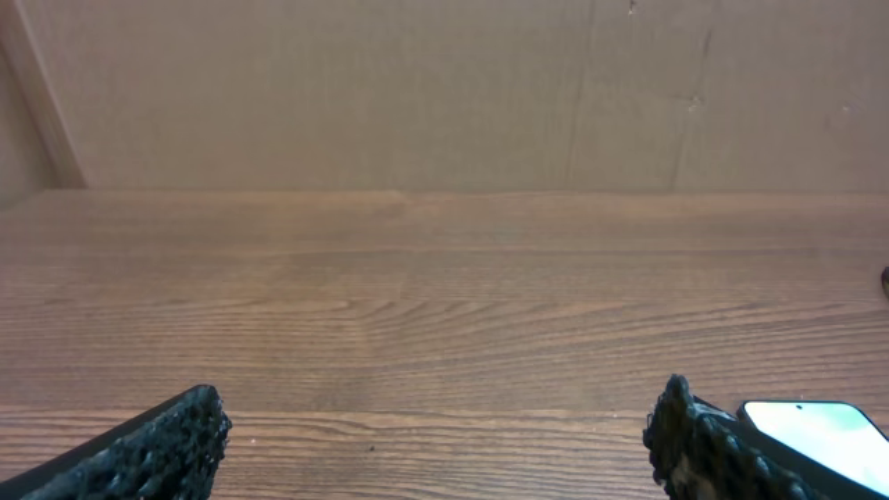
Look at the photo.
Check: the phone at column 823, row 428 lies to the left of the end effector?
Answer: No
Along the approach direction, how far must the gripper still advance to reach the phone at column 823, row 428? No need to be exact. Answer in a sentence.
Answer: The along-axis distance from the fingertips to the phone at column 823, row 428 works out to 13 cm.
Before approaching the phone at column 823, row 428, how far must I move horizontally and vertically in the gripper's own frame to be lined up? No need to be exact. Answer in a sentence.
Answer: To line the gripper up with the phone at column 823, row 428 in its own frame, it should move 23 cm right and 15 cm down.
